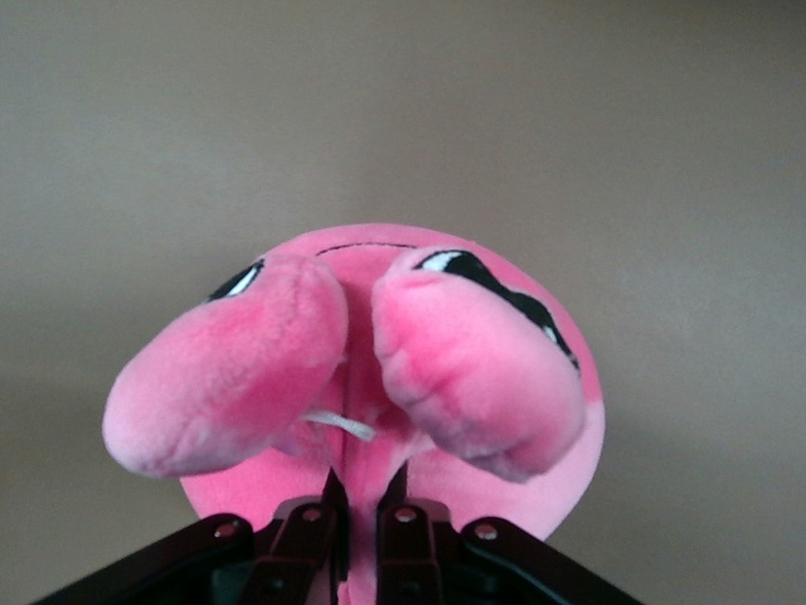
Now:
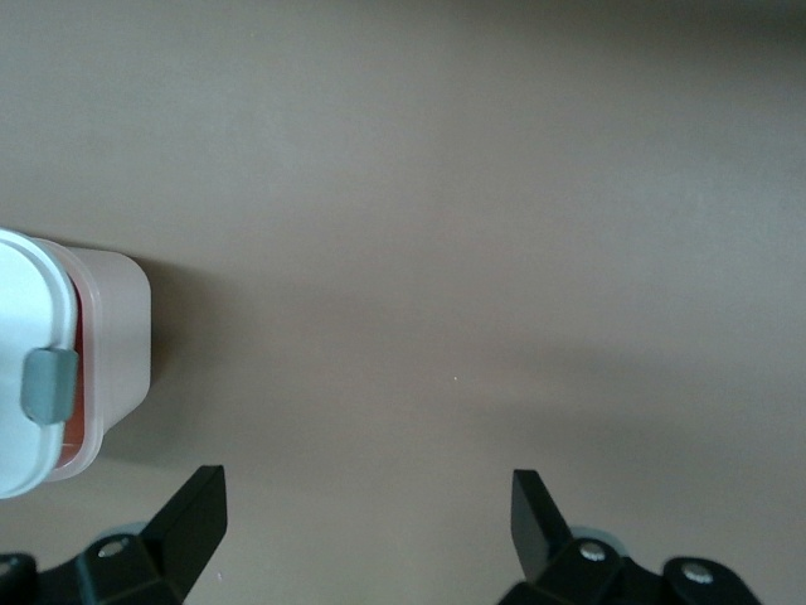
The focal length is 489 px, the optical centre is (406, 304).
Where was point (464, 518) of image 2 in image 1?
out of view
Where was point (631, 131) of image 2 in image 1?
[717, 135]
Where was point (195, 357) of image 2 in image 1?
out of view
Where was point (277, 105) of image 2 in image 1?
[67, 30]
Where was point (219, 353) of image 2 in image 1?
out of view
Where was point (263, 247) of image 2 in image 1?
[7, 294]
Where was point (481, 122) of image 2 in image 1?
[447, 95]
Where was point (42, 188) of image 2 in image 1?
out of view
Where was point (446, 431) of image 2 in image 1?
out of view
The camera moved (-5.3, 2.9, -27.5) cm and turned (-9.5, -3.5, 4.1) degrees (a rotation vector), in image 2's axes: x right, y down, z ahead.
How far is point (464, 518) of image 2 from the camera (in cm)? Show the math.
In image 1: out of view, so can't triangulate
Depth by eye: about 60.8 cm
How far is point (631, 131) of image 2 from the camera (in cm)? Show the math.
In image 1: (717, 135)
Lens distortion: small
Without the rotation = (717, 135) rotated by (9.5, 3.5, -4.1) degrees = (771, 1)
Parallax in x = 771 - 631 = 140 px
Pixels from centre = 771 - 406 = 365 px
Depth = (focal length * move right - pixels from centre * move ahead) / parallax = (489 * (-5.3) - 365 * (-27.5)) / 140 = (-2591.7 - (-10037.5)) / 140 = 7445.8 / 140 = 53.2 cm
